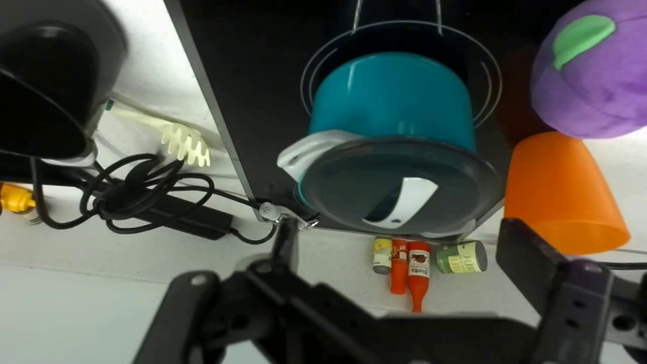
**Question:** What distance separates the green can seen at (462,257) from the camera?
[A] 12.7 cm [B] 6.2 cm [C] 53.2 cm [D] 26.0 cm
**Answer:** C

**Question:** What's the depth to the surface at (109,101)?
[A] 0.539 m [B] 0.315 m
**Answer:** B

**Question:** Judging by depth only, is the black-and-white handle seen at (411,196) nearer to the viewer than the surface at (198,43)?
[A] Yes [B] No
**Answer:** A

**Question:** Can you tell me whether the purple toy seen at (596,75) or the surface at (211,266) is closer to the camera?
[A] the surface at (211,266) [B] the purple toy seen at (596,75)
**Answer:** B

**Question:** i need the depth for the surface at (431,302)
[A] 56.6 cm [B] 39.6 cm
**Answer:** A

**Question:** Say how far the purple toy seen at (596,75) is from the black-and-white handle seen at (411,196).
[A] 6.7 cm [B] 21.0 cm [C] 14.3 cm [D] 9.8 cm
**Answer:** D

